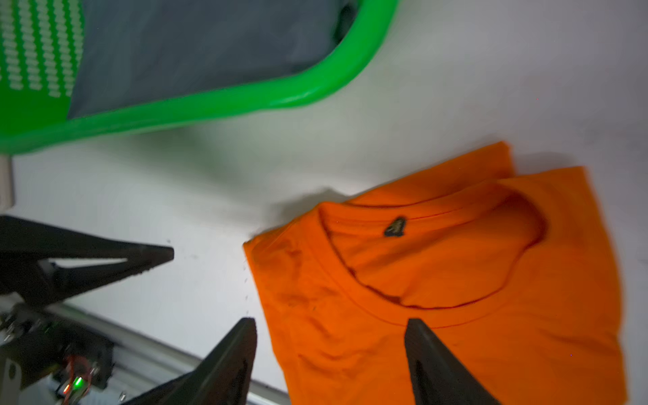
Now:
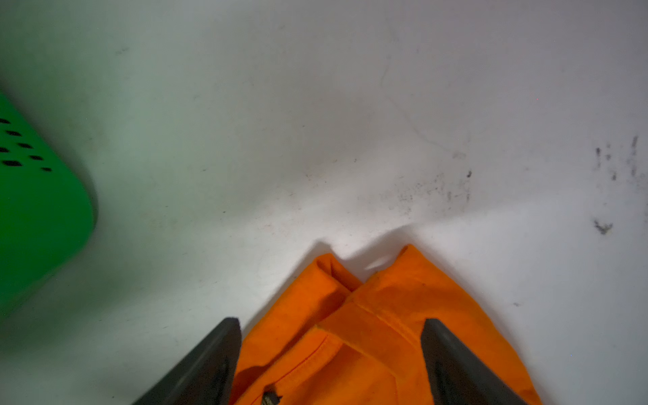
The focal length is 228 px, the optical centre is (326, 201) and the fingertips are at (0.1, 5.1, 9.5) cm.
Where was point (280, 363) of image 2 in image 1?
[421, 207]
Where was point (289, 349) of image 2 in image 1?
[441, 197]
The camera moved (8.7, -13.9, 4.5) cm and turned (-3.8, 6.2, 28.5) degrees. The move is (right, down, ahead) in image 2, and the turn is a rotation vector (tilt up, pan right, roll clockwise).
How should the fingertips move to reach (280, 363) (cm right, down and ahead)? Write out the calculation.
Match in image 1: (421, 207)
Lens distortion: small
Without the rotation = (421, 207) rotated by (3.8, -6.2, -28.5) degrees = (383, 154)
Shift in y = 154 - 363 = -209 px
Pixels from centre = 154 - 201 = -47 px
Depth = (focal length · move down - pixels from centre · move ahead) / shift = (228 · (-13.9) - (-47) · 4.5) / (-209) = (-3169.2 - (-211.5)) / (-209) = -2957.7 / (-209) = 14.2 cm
Right of the camera ≈ -2.8 cm
Down from the camera ≈ 9.5 cm
From the fingertips = (right, down, depth) - fingertips = (-2.8, 9.5, 14.2) - (0.1, 5.1, 9.5) = (-2.9, 4.4, 4.7) cm
Would closing now pinch that exact spot? no
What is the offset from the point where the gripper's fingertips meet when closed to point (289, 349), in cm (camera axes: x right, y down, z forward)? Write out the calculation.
Match in image 1: (441, 197)
Lens distortion: small
Without the rotation = (441, 197) rotated by (3.8, -6.2, -28.5) degrees = (395, 136)
Shift in y = 136 - 349 = -213 px
Pixels from centre = 136 - 201 = -65 px
Depth = (focal length · move down - pixels from centre · move ahead) / shift = (228 · (-13.9) - (-65) · 4.5) / (-213) = (-3169.2 - (-292.5)) / (-213) = -2876.7 / (-213) = 13.5 cm
Right of the camera ≈ -2.2 cm
Down from the camera ≈ 8.2 cm
From the fingertips = (right, down, depth) - fingertips = (-2.2, 8.2, 13.5) - (0.1, 5.1, 9.5) = (-2.3, 3.1, 4.0) cm
Would closing now pinch that exact spot? no
